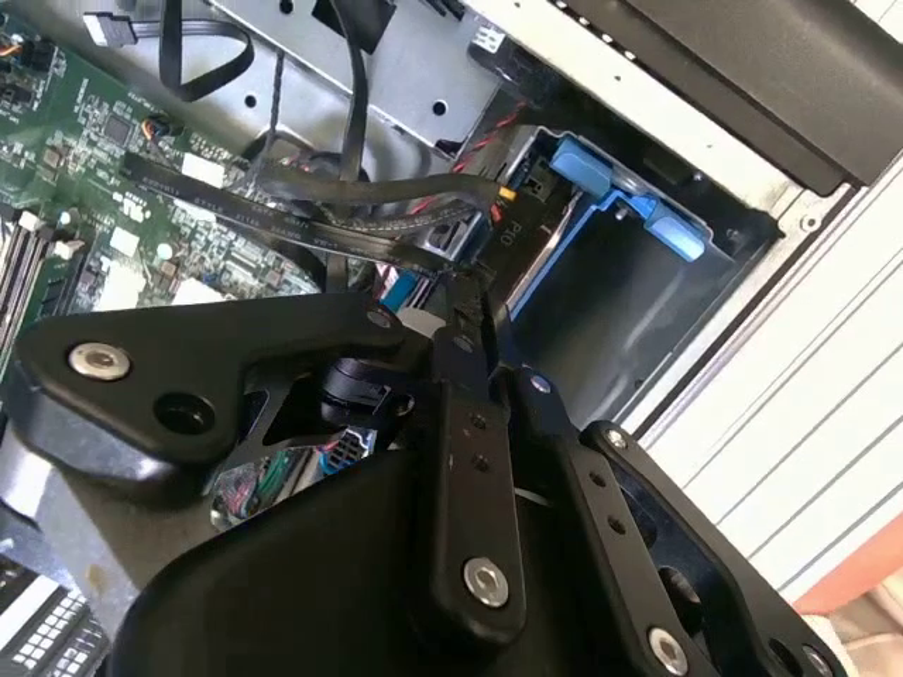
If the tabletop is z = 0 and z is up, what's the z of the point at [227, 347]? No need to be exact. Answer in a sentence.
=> Its height is 23 cm.
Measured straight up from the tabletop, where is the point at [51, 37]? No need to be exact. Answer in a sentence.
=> It's 0 cm up.
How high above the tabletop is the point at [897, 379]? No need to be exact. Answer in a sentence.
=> It's 0 cm up.
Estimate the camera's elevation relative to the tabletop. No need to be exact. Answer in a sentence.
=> It's 31 cm up.
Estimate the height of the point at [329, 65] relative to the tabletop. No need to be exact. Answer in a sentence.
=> It's 9 cm up.
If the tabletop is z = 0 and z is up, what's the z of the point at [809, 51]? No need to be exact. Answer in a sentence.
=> It's 17 cm up.
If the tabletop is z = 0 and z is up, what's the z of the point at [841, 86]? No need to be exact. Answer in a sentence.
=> It's 17 cm up.
